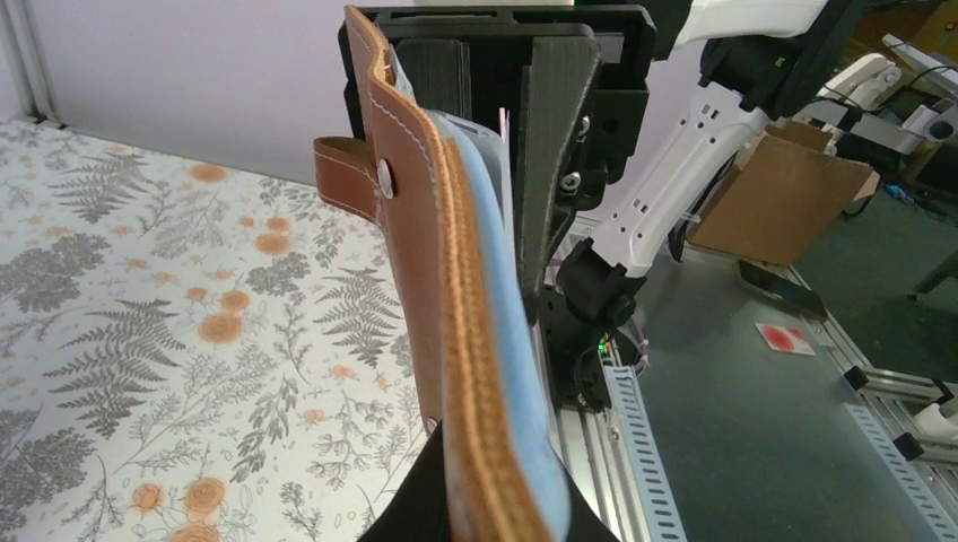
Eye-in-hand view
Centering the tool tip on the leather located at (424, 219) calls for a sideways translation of 13 millimetres to the left.
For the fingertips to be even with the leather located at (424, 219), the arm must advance 20 millimetres.
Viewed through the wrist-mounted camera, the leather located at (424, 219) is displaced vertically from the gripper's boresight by 40 millimetres up.
